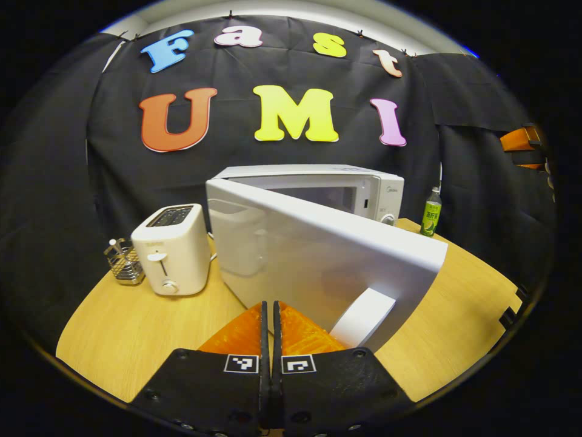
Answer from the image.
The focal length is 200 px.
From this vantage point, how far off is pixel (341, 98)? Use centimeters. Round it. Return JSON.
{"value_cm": 68}
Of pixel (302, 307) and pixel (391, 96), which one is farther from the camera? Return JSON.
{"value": "pixel (391, 96)"}
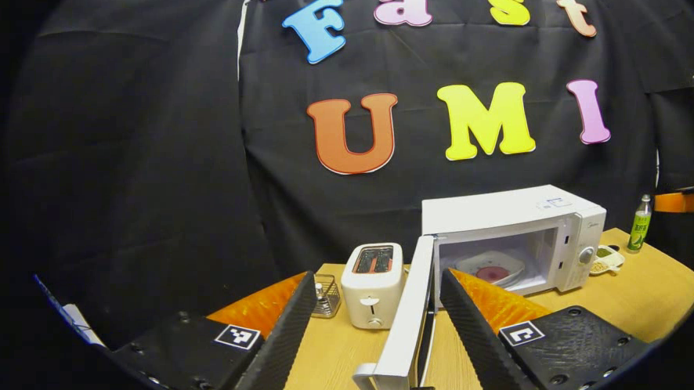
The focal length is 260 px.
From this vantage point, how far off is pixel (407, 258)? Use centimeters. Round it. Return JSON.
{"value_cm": 82}
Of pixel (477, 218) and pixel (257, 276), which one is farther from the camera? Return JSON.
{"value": "pixel (257, 276)"}
